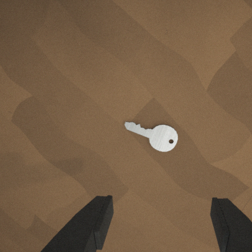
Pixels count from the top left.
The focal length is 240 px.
I need the approach-axis distance from the fingertips to the key @ 156,135. Use inches. A rough figure will do.

Approx. 4 inches.

